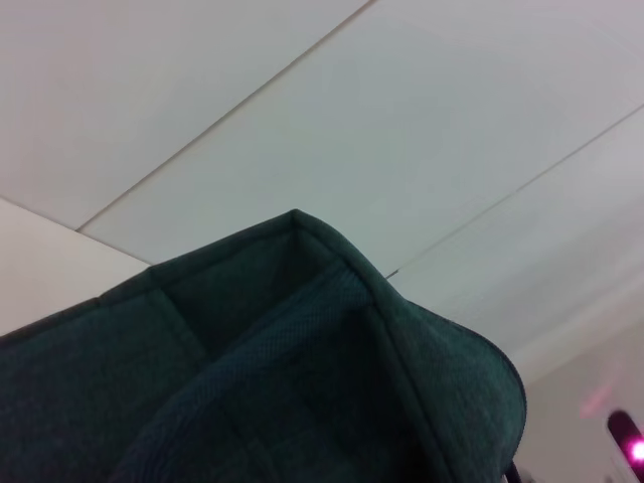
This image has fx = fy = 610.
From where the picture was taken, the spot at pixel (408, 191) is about 24.2 in away.
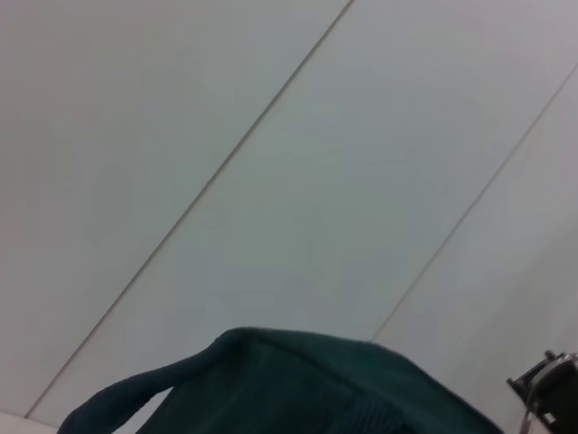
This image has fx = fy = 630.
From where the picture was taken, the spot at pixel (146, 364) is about 23.2 in away.
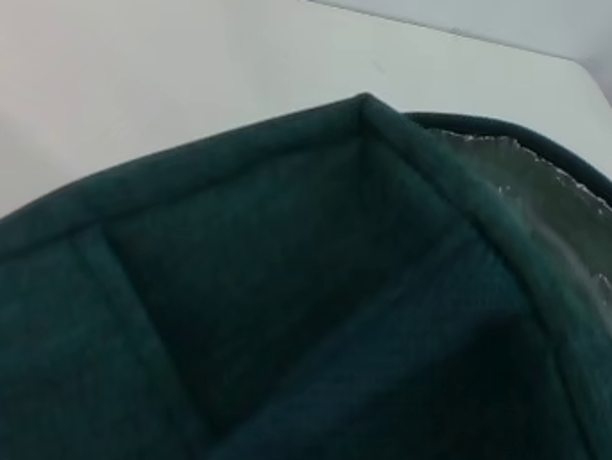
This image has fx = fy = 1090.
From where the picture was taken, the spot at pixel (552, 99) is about 32.2 in away.
